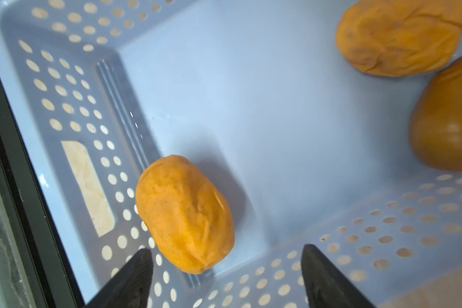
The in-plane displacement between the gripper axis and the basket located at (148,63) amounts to 82 mm left and 63 mm up.
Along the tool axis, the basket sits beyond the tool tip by 155 mm.
